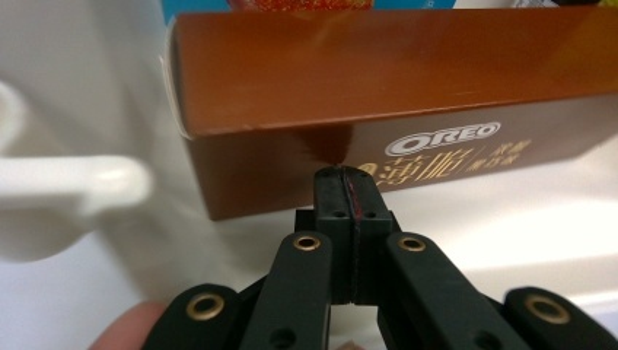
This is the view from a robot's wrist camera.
Query: Depth reading at pixel x=98, y=305 in centimetres? Just the number.
Result: 10.0
Query: Does pixel x=252, y=321 appear closer to the camera than pixel x=484, y=92 in this picture?
Result: yes
Query: depth check: pixel x=29, y=299 vs pixel x=429, y=204, which is farther
Result: pixel x=429, y=204
Query: How much distance separates the camera from pixel x=465, y=261 in centimetres? Just the number.
Result: 12.6
Query: Guess how far pixel x=31, y=318 is from the lens. Give it in centimetres. Just the number.
Result: 9.5
Query: Pixel x=31, y=318 is how far from pixel x=465, y=261 in centimetres? Just the number.
Result: 15.0
Query: Please give distance of pixel x=98, y=305 from pixel x=29, y=299. Give it in centimetres. Just the number.
Result: 2.0
Query: Report the point-to-point distance between pixel x=252, y=321 and pixel x=429, y=204. Give it in centimetres. Just the number.
Result: 10.7
